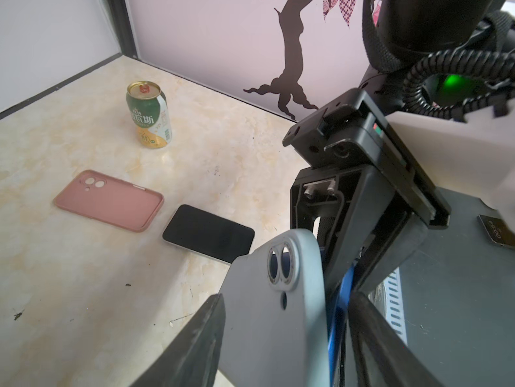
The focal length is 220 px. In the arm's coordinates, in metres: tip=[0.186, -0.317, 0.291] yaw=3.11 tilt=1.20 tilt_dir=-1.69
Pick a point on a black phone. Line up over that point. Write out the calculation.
Black phone: at (197, 230)
Spot straight below the gripper: (240, 363)
Gap right in the picture ≈ -0.098 m
Gap up in the picture ≈ 0.172 m
Picture right, in the arm's axes = (cos(yaw), sin(yaw)) = (cos(3.11), sin(3.11)) = (-1.000, 0.032)
Picture up, in the arm's axes = (-sin(yaw), cos(yaw)) = (-0.032, -1.000)
Move = gap right * picture right + gap up * picture up = -0.098 * (-1.000, 0.032) + 0.172 * (-0.032, -1.000) = (0.092, -0.175) m
Target = tip + move = (0.186, -0.317) + (0.092, -0.175) = (0.278, -0.492) m
Distance to move = sqrt(0.092^2 + (-0.175)^2) = 0.198 m
Lined up to begin with (within 0.02 m)? 0.198 >= 0.02, so no
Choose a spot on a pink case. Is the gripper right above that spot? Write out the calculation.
Pink case: at (119, 203)
Spot straight below the gripper: (240, 363)
Gap right in the picture ≈ -0.240 m
Gap up in the picture ≈ 0.205 m
Picture right, in the arm's axes = (cos(yaw), sin(yaw)) = (cos(3.11), sin(3.11)) = (-1.000, 0.032)
Picture up, in the arm's axes = (-sin(yaw), cos(yaw)) = (-0.032, -1.000)
Move = gap right * picture right + gap up * picture up = -0.240 * (-1.000, 0.032) + 0.205 * (-0.032, -1.000) = (0.233, -0.213) m
Target = tip + move = (0.186, -0.317) + (0.233, -0.213) = (0.419, -0.530) m
Distance to move = sqrt(0.233^2 + (-0.213)^2) = 0.316 m
Lined up (within 0.02 m)? 0.316 >= 0.02, so no
